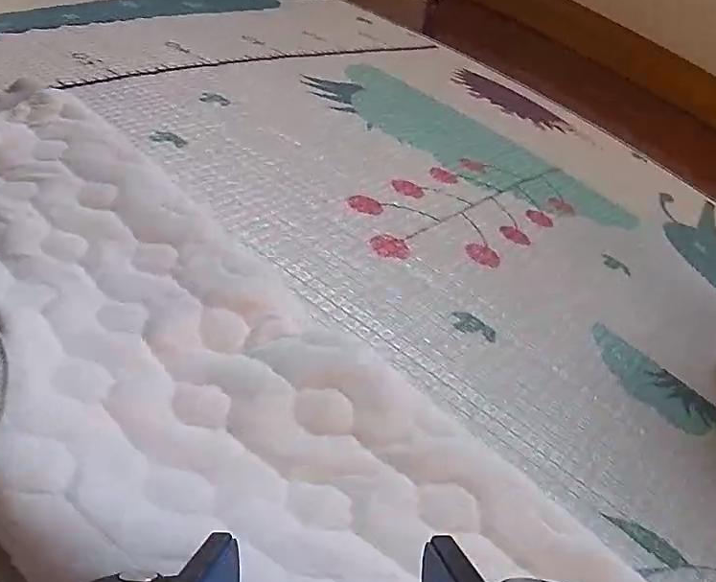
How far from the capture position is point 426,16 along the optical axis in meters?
1.129

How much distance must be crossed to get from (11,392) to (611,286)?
39.5cm

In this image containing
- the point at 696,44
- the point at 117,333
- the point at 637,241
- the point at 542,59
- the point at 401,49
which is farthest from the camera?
the point at 696,44

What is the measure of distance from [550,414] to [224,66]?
0.419 metres

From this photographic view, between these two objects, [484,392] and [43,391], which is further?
[484,392]

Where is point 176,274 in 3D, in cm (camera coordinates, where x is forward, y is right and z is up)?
(28.3, -7.3, 0.7)

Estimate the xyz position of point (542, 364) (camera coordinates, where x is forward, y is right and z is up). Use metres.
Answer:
(0.363, 0.096, -0.037)

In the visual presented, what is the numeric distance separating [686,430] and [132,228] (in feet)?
0.994

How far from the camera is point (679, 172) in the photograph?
0.858 metres

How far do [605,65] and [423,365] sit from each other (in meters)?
1.302

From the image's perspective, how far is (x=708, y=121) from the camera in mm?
1321

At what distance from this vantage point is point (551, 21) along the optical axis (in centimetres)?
145.3

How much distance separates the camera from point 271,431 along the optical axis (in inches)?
9.02

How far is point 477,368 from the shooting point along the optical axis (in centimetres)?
34.2

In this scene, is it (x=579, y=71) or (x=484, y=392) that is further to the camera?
(x=579, y=71)

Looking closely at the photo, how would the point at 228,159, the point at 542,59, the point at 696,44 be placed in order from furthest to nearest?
the point at 696,44 > the point at 542,59 > the point at 228,159

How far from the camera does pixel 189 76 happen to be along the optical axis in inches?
21.68

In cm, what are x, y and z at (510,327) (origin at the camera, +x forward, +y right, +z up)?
(38.4, 8.3, -1.9)

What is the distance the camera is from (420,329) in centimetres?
35.4

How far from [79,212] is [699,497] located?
1.066ft

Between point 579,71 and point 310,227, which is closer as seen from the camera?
point 310,227

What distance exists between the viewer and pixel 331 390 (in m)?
0.249

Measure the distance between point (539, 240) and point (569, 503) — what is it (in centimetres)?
24.7
